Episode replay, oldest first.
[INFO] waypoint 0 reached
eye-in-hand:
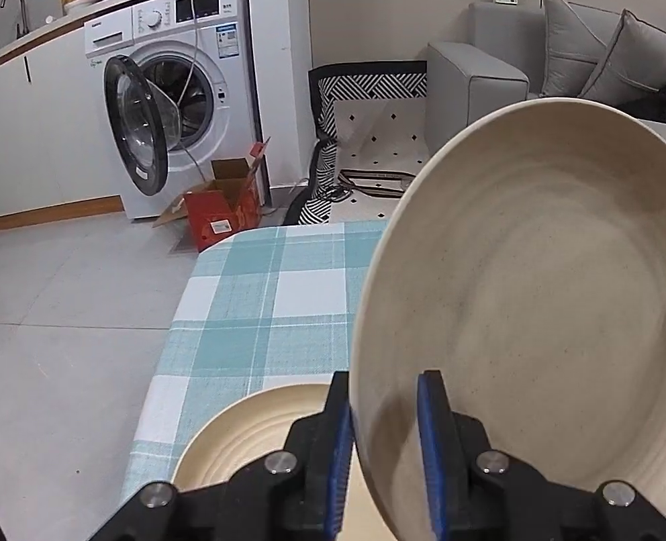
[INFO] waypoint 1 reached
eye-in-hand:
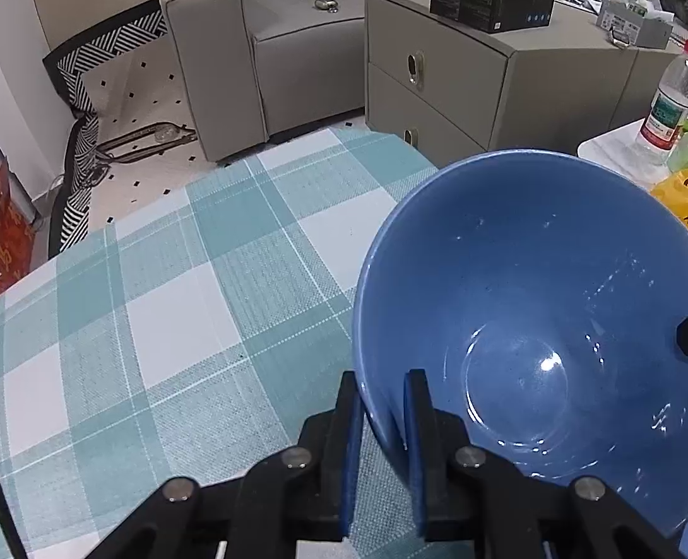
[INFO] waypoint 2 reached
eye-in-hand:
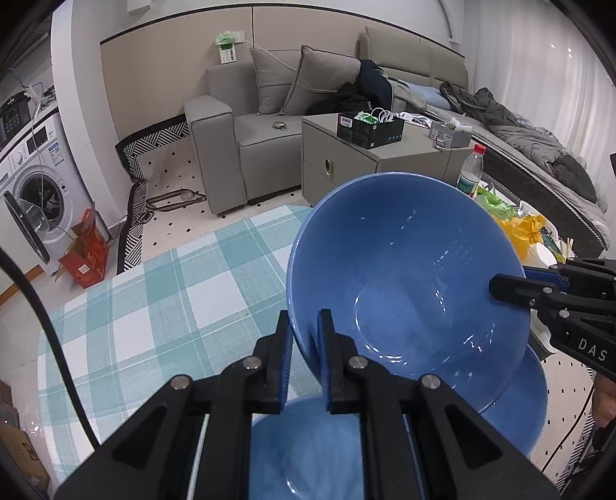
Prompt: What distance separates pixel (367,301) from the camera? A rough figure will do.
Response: 0.2 metres.

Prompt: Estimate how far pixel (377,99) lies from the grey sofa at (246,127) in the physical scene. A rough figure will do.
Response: 0.8 metres.

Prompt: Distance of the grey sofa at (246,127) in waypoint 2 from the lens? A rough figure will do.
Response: 1.1 metres.

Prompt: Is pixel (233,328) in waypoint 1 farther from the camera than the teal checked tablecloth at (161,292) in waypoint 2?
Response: No.

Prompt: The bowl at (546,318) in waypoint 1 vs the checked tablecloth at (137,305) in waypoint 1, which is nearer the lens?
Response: The bowl.

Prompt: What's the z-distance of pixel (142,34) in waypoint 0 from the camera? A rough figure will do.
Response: 1.1 metres.

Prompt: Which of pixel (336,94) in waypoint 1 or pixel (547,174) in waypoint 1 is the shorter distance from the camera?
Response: Pixel (547,174) in waypoint 1.

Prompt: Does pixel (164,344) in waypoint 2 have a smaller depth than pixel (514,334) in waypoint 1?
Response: No.

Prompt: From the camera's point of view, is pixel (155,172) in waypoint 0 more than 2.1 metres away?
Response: No.

